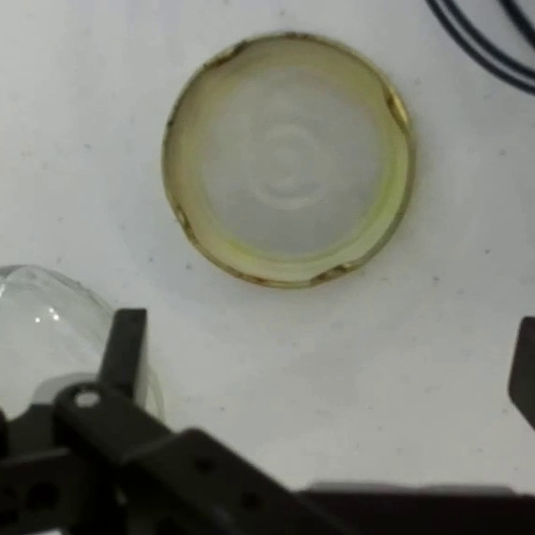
**Would a ruler show the lid near x=289, y=165 as wider than 5 cm?**
Yes

**Range to the lid near x=289, y=165? (in cm) Round it.**
18

